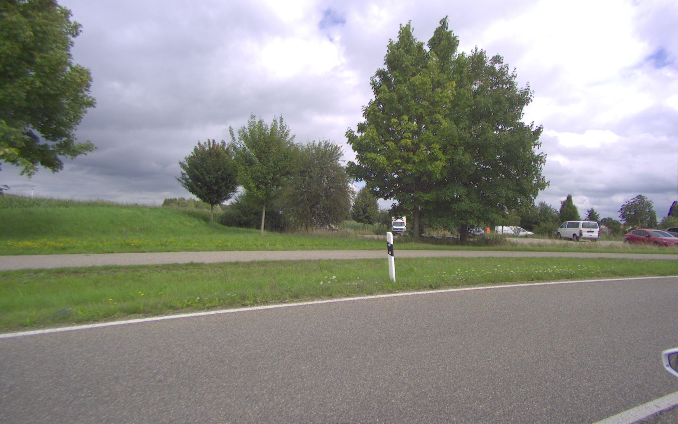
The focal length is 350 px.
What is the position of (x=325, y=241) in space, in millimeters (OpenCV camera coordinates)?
(-684, 1093, 14528)

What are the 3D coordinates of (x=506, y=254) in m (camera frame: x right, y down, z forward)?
(5.93, 1.39, 12.51)

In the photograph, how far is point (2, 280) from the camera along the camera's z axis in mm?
5893

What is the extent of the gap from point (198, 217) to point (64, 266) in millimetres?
16676

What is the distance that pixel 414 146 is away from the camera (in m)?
18.9

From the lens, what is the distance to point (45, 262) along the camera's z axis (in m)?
7.36

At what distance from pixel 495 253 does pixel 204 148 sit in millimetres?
23357

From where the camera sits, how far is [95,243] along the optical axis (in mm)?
10416

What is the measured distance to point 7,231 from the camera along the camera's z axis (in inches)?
539

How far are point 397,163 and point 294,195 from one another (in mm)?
15445

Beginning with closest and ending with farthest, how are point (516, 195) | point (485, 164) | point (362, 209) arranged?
1. point (516, 195)
2. point (485, 164)
3. point (362, 209)

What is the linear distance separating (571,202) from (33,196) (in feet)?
207

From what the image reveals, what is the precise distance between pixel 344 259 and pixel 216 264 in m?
3.46

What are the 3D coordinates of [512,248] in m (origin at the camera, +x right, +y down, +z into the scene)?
(7.69, 1.49, 15.66)

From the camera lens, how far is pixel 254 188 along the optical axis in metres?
19.3

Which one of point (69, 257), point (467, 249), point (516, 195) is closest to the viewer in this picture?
point (69, 257)

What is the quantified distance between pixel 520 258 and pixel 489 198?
6.98m

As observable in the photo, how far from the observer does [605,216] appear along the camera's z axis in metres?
38.7

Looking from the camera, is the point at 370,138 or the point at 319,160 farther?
the point at 319,160

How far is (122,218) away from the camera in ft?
58.1

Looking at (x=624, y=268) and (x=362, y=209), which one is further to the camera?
(x=362, y=209)

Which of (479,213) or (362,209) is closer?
(479,213)

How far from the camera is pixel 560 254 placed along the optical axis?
13382mm
